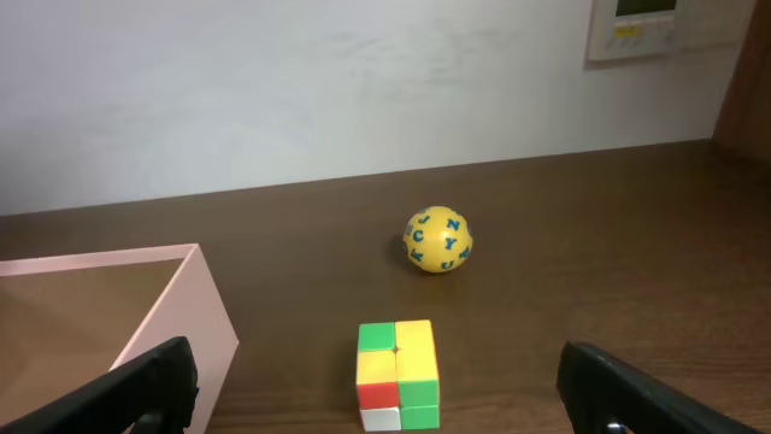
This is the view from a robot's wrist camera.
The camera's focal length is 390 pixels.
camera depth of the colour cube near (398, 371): 23.3 cm
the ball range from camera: 35.5 cm
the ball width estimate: 6.2 cm
